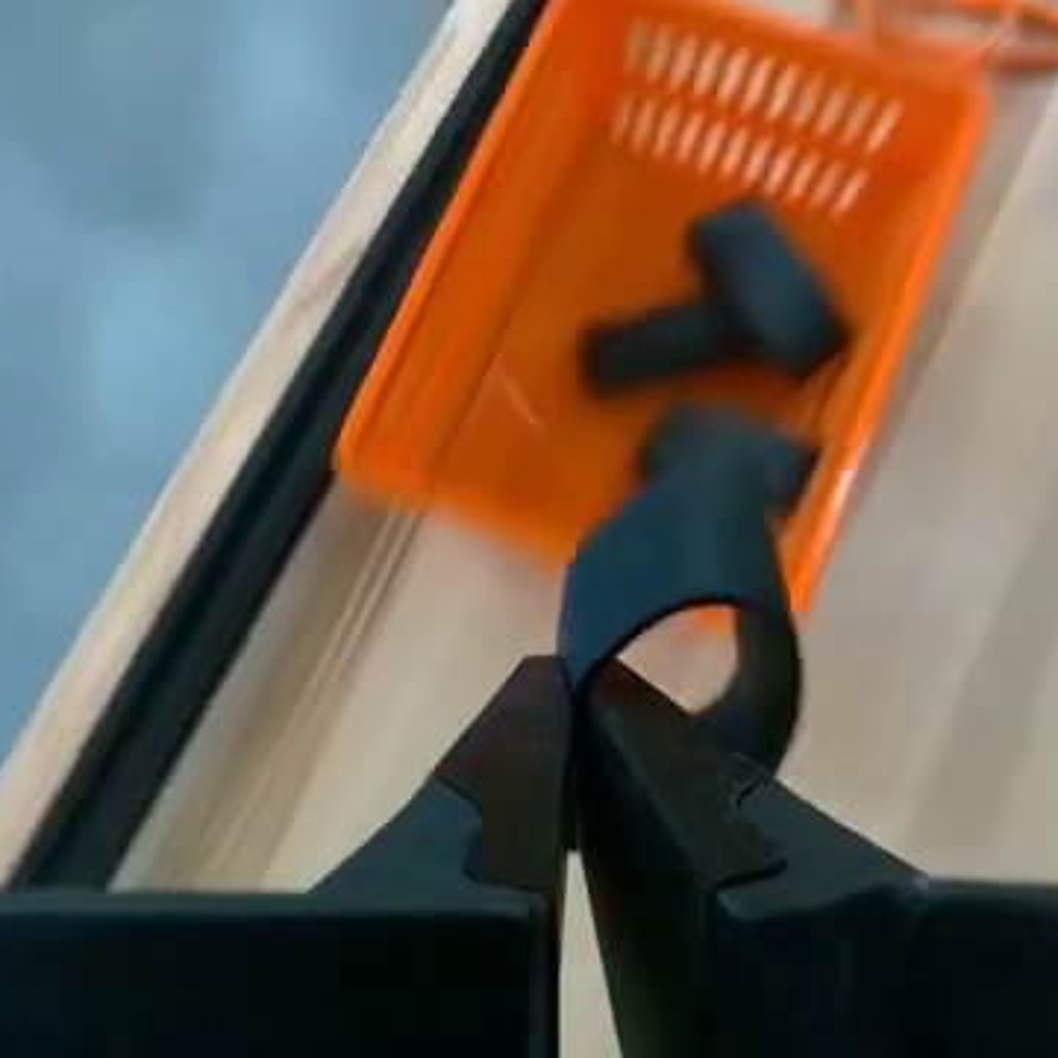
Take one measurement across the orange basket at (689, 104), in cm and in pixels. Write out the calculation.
Real size ≈ 11.1 cm
Edge pixels: (454, 203), (899, 365)
Size in the image = √((899 - 454)² + (365 - 203)²) = 474 px
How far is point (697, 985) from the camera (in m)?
0.06
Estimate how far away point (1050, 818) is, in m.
0.24
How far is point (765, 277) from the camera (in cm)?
24.1
